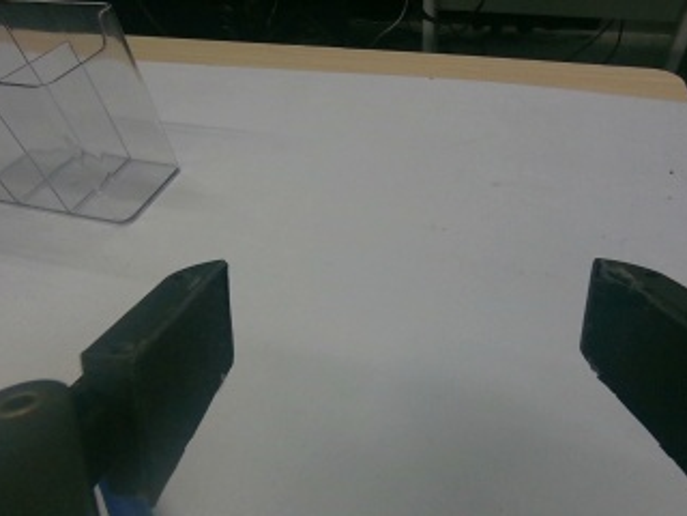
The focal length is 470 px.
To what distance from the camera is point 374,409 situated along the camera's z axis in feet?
0.600

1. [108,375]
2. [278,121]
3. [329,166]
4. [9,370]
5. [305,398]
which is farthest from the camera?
[278,121]

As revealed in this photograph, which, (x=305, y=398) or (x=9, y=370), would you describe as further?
(x=9, y=370)

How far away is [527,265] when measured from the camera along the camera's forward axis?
0.734 ft

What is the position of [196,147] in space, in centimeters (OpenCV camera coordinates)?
(-10.1, -7.6, 32.6)

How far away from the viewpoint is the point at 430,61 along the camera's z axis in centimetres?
42.6

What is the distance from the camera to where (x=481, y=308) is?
21.0cm

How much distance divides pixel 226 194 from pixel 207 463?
0.161 metres

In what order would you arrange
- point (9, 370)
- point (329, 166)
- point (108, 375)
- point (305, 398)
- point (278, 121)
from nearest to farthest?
point (108, 375) → point (305, 398) → point (9, 370) → point (329, 166) → point (278, 121)

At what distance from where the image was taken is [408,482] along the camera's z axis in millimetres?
162

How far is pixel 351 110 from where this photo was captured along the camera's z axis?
0.338 meters

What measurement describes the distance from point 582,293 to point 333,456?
0.132 m

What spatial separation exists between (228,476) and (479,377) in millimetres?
103

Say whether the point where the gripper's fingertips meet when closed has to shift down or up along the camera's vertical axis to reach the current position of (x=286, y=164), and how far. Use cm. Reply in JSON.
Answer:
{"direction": "up", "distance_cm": 6.8}

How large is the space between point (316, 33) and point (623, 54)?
111.0 centimetres

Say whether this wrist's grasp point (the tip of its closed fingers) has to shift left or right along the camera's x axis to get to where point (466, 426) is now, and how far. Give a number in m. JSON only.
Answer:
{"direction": "right", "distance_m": 0.033}

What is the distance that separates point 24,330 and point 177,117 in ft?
0.632

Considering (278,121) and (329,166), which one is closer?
(329,166)

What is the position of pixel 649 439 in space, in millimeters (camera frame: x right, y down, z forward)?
(111, 66, 162)

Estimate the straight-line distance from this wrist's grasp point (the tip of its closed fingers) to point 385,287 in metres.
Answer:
0.113

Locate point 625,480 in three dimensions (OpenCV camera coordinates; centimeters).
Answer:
(9.7, 7.6, 15.5)

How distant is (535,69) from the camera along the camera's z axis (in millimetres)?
395

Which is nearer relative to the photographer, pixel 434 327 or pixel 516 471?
pixel 516 471

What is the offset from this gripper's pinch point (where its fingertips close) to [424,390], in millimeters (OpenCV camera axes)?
(19, 45, 74)

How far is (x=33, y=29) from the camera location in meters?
0.261

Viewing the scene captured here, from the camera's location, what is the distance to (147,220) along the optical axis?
277mm

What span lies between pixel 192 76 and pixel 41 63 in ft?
0.502
